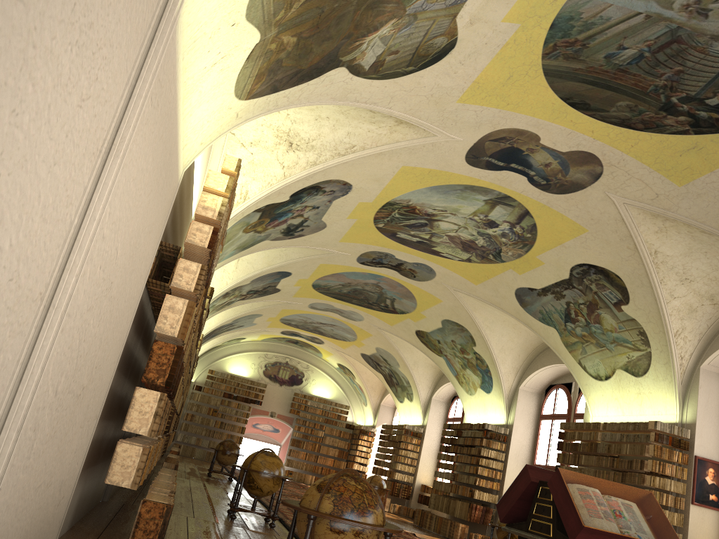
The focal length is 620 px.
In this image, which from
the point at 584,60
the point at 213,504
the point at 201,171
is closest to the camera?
the point at 584,60

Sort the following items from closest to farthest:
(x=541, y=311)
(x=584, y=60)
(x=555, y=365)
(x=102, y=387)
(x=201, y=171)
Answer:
1. (x=102, y=387)
2. (x=584, y=60)
3. (x=201, y=171)
4. (x=541, y=311)
5. (x=555, y=365)

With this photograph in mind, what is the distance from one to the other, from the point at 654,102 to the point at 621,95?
1.58 ft

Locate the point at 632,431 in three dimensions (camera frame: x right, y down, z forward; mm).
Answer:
(6152, 3369, 14040)

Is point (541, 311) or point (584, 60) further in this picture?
point (541, 311)

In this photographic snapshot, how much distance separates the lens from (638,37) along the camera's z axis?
8.05 m

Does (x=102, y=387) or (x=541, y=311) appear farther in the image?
(x=541, y=311)

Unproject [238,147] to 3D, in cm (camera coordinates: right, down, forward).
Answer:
(-216, -241, 1112)

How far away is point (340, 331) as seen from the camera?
29783mm

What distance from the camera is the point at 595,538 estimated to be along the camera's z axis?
634 centimetres

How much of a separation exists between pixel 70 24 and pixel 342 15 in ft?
15.1

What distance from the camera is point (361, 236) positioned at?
16768 millimetres

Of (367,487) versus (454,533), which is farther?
(454,533)

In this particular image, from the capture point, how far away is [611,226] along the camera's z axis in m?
12.5

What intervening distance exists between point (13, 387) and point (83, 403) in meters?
1.90

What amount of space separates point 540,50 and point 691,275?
267 inches

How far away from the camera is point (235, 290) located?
20.3m

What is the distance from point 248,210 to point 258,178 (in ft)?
2.47

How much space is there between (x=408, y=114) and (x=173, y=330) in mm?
5238

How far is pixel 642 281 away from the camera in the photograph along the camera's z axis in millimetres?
13248

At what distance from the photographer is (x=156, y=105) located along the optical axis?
4.46 metres

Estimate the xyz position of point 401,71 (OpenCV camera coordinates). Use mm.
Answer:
(590, -2917, 8643)

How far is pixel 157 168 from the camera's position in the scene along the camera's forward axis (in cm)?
533
